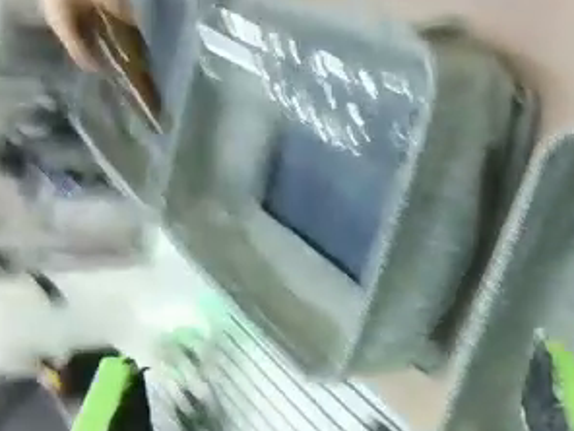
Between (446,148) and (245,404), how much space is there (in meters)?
0.674

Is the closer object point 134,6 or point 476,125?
point 476,125

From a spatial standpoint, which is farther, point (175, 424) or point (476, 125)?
point (175, 424)

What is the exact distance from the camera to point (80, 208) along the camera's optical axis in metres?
2.643

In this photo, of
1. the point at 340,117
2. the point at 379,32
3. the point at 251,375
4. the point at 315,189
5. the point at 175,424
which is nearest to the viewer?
the point at 379,32

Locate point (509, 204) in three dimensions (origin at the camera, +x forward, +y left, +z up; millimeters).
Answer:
(431, -140, 6)

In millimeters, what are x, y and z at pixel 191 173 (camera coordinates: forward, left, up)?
(632, 87, 37)

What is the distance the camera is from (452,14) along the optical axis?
0.471 m

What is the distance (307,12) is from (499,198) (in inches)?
7.09

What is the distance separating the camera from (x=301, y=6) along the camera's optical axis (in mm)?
467

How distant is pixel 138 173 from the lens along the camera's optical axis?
2.531ft

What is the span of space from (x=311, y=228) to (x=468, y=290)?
183 millimetres

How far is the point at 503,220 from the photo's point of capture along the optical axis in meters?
0.432

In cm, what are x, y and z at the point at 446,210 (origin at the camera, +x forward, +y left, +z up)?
(40.1, -9.3, 0.2)

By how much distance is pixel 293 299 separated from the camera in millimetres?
544

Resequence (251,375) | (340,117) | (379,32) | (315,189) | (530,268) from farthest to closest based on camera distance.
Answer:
(251,375)
(315,189)
(340,117)
(379,32)
(530,268)

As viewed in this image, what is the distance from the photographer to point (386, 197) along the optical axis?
0.524 metres

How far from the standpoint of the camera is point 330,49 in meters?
0.475

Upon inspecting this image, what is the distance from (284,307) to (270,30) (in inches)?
8.27

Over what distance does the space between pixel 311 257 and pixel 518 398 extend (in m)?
0.220

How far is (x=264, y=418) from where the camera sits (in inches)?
36.79

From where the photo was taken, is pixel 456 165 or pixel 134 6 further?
pixel 134 6

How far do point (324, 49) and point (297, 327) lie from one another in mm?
198
